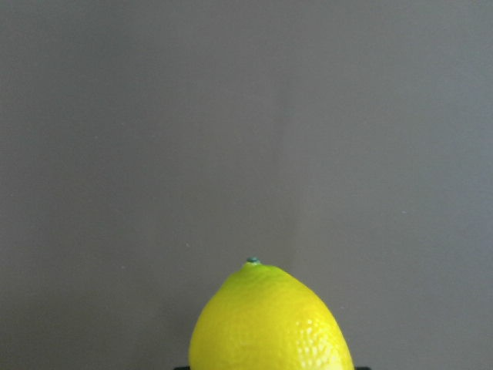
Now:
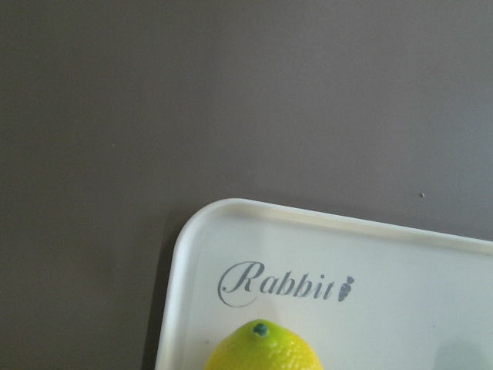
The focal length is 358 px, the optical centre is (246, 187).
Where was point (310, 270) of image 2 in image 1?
out of view
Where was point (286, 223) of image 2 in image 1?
out of view
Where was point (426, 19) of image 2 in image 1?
out of view
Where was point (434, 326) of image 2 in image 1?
out of view
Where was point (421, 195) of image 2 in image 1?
out of view
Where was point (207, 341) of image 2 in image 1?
out of view
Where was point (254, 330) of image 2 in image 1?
moved
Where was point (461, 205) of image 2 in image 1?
out of view
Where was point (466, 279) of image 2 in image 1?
out of view
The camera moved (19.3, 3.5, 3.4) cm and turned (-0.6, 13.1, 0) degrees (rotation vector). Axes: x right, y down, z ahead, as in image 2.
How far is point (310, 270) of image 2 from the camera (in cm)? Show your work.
In image 1: out of view, so can't triangulate
Depth ~ 22.8 cm
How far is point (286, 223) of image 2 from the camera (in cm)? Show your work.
In image 1: out of view, so can't triangulate
Depth ~ 22.5 cm
